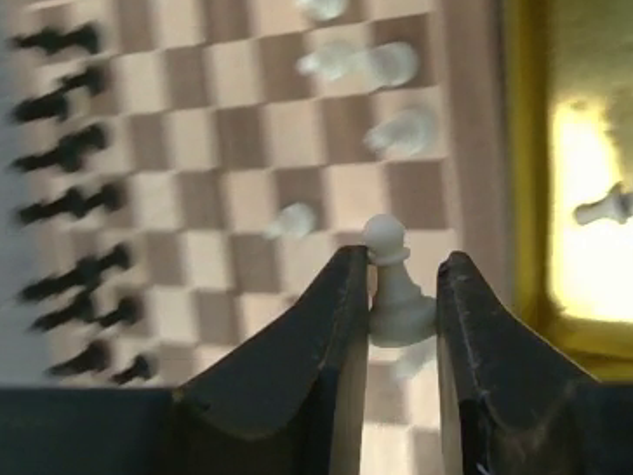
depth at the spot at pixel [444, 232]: 0.321 metres
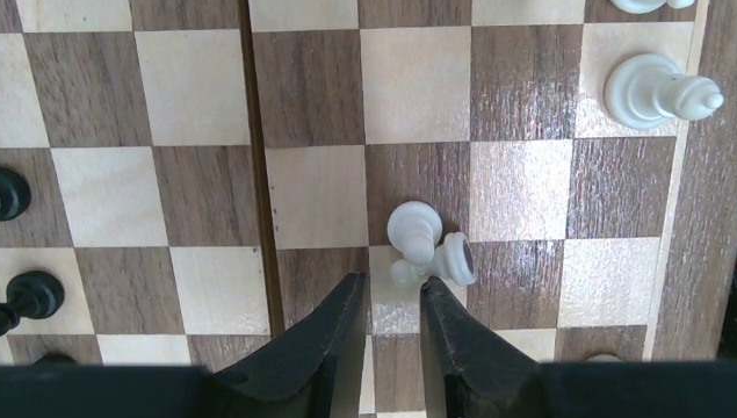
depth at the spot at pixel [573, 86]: 0.135 metres
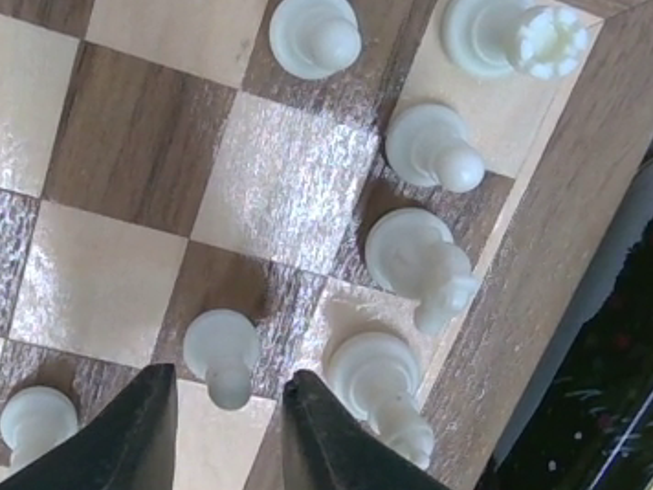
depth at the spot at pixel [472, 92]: 0.159 metres
